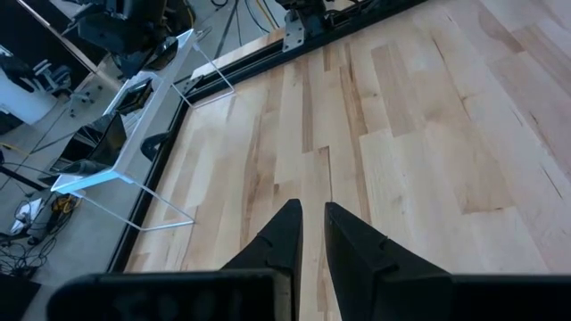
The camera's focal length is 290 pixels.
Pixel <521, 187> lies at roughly 271 mm from the camera.
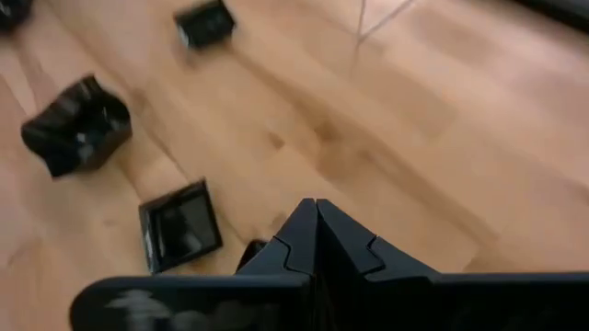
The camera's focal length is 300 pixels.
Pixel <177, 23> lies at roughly 344 mm from the camera.
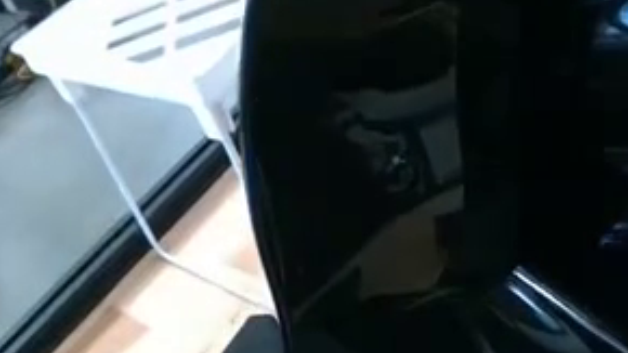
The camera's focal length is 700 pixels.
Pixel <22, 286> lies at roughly 1880 mm from the camera.
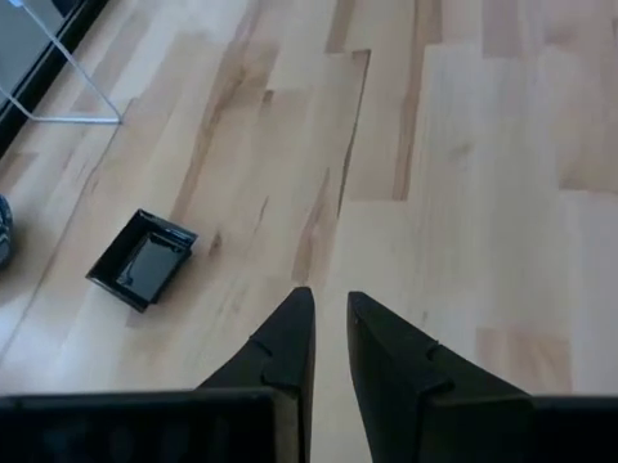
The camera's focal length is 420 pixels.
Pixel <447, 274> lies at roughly 246 mm from the camera.
